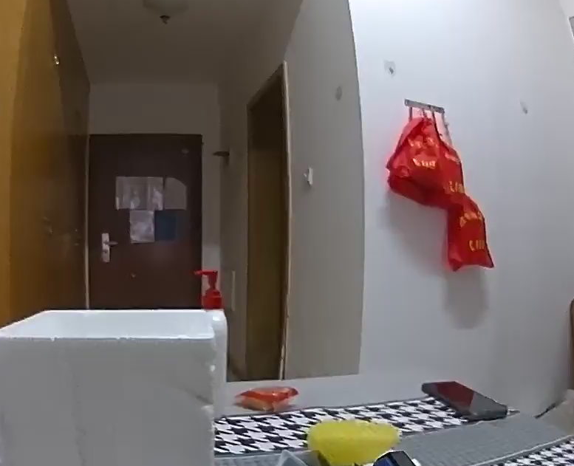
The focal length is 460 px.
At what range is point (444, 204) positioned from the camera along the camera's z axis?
1.715 m

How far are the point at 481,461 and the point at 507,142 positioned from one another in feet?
6.085

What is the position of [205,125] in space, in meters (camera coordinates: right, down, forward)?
(-0.724, -1.024, 4.185)

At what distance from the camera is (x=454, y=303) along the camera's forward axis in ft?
5.901

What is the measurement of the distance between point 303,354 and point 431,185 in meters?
1.052

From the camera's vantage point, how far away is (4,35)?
1.372 metres

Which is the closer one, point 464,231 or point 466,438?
point 466,438

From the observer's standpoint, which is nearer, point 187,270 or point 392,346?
point 392,346

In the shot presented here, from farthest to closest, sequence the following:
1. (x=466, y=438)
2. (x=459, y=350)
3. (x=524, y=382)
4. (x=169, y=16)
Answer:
1. (x=169, y=16)
2. (x=524, y=382)
3. (x=459, y=350)
4. (x=466, y=438)

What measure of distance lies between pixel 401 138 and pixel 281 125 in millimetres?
1368

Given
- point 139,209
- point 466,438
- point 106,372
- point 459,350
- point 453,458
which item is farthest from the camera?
point 139,209

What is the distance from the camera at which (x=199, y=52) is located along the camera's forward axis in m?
3.453

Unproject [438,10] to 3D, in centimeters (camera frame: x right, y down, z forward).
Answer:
(75.2, -105.3, 187.8)

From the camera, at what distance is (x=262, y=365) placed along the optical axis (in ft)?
10.121

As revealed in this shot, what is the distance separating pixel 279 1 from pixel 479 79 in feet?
4.190

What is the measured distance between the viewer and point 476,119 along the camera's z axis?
1.892 metres

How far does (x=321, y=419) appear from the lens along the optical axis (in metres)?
0.581

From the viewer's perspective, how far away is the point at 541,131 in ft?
6.756

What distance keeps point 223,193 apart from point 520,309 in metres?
2.749

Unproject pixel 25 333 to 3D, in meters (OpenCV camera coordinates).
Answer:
(-0.196, 0.072, 0.297)

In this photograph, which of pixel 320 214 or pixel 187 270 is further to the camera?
pixel 187 270

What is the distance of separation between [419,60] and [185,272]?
2923 mm

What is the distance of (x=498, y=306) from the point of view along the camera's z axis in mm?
1889
